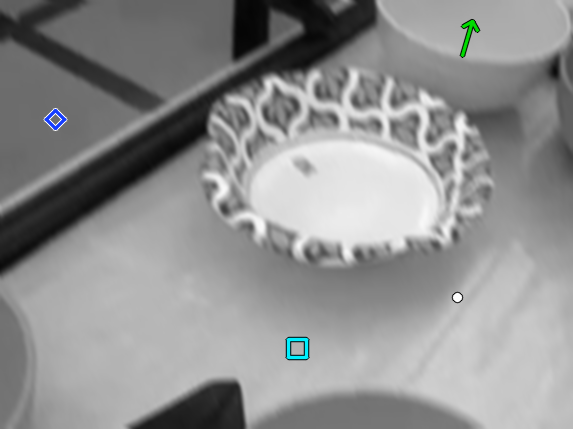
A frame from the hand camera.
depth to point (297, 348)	45cm
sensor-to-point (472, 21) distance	68cm
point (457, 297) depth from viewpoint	49cm
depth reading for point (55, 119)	170cm
